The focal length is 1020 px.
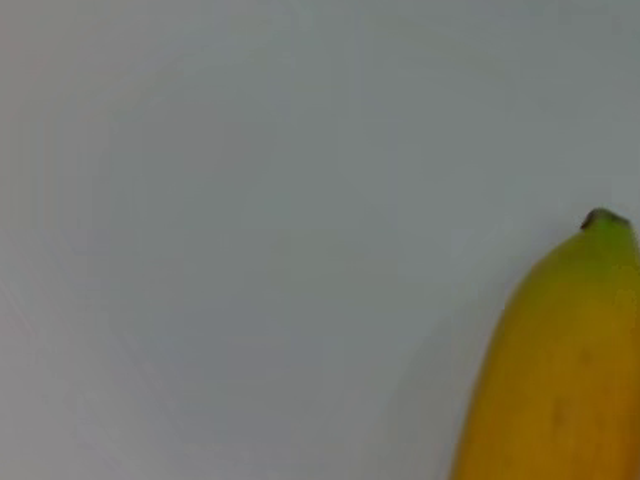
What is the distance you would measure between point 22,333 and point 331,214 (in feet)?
0.306

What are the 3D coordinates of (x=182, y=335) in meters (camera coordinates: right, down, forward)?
(-0.036, 0.025, 0.270)

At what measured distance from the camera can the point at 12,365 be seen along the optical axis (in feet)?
0.917

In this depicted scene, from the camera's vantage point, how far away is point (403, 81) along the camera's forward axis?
0.292 m

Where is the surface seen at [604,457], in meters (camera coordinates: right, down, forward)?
(0.056, 0.043, 0.208)

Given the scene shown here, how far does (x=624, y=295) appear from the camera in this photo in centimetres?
22.4

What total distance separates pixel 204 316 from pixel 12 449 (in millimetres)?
60

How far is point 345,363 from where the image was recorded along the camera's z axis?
252 mm

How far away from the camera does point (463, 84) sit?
0.936 ft

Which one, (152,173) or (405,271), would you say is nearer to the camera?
(405,271)

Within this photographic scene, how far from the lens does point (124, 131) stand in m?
0.313

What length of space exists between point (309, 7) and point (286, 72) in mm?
26

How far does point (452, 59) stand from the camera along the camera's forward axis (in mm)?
291

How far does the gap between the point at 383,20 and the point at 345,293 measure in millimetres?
92

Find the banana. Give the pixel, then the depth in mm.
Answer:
(557, 444), 208 mm

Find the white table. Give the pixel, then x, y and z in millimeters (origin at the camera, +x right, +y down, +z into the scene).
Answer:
(176, 221), at (-41, -5, 289)

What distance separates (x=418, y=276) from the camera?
0.849 ft

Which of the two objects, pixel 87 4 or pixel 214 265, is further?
pixel 87 4
